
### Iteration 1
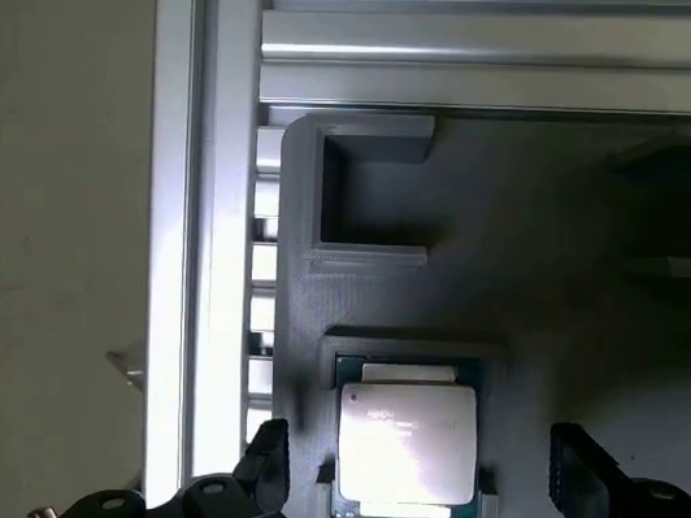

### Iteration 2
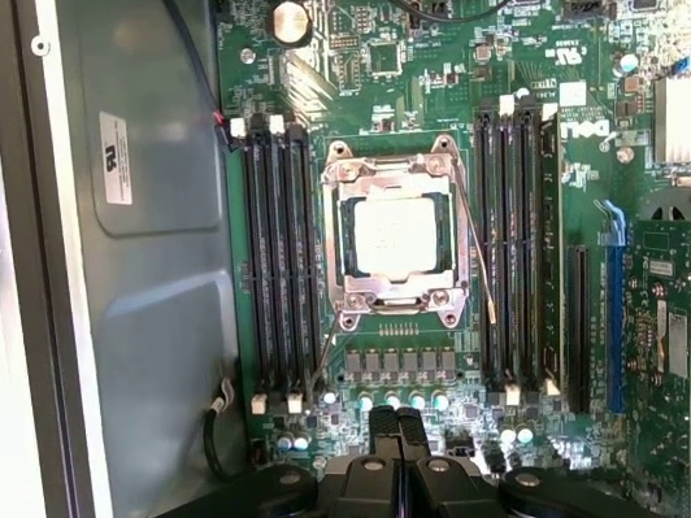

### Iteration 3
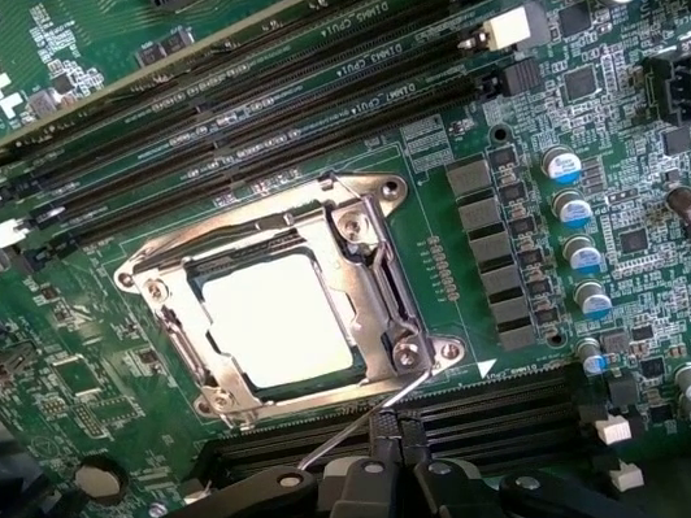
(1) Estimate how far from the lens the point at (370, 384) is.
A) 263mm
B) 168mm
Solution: B) 168mm
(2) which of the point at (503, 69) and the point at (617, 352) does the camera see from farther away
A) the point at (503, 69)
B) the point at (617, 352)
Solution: B) the point at (617, 352)
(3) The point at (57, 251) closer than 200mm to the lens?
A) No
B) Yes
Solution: B) Yes
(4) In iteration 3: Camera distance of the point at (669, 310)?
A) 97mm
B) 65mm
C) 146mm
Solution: C) 146mm
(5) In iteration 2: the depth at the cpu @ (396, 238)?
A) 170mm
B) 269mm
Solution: B) 269mm
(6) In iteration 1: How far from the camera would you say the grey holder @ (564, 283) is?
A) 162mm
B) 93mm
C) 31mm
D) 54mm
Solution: A) 162mm
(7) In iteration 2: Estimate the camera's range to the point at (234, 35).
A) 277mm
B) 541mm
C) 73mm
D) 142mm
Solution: A) 277mm
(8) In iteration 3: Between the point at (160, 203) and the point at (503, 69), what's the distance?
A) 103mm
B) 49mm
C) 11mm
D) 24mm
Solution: A) 103mm
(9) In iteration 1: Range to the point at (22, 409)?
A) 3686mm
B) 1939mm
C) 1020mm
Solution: C) 1020mm
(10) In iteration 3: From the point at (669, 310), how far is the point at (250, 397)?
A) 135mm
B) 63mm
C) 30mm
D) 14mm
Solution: A) 135mm
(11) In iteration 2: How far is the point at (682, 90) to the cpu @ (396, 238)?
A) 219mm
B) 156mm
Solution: B) 156mm
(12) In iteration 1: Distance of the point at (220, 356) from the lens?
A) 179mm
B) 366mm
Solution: A) 179mm
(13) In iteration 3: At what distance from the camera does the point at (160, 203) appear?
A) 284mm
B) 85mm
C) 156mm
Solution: C) 156mm
